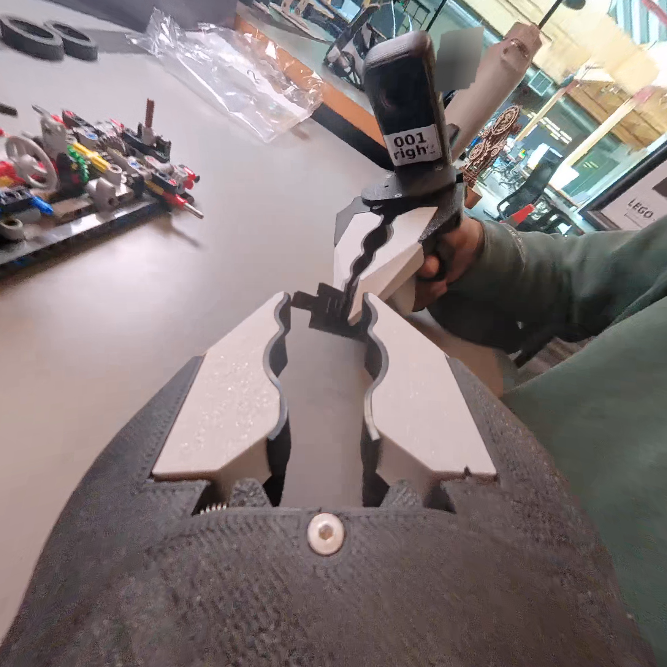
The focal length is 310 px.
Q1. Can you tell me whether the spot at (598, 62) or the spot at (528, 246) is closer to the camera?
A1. The spot at (528, 246) is closer to the camera.

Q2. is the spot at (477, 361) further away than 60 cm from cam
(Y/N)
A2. N

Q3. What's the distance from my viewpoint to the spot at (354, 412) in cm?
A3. Roughly 21.3 cm.

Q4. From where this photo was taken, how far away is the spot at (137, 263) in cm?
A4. I'd estimate 19.4 cm.

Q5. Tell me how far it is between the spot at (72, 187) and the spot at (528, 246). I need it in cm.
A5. It comes to 43.5 cm.

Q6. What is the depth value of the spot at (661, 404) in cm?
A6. About 20.7 cm from the camera.

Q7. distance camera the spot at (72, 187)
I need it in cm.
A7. 18.3 cm.

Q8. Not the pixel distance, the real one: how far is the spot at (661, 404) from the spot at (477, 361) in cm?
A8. 14.7 cm or so.

